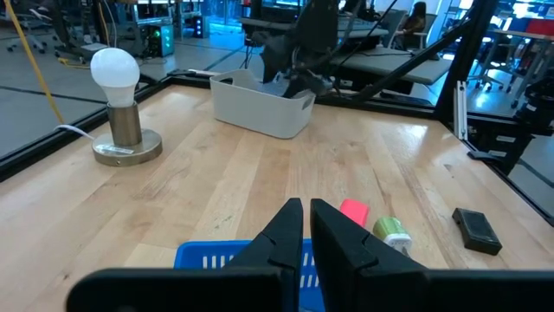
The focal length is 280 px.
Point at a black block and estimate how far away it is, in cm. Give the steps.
Pixel: (476, 230)
Edges: (461, 208), (488, 254)
Apparent span = sqrt((488 - 461)**2 + (254 - 208)**2) = 53 px
True span ~ 6.4 cm
Depth = focal length * true span / apparent span = 280 * 6.4 / 53 = 33.8 cm
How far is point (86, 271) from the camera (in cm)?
25.4
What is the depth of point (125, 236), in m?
0.29
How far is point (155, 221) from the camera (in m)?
0.32
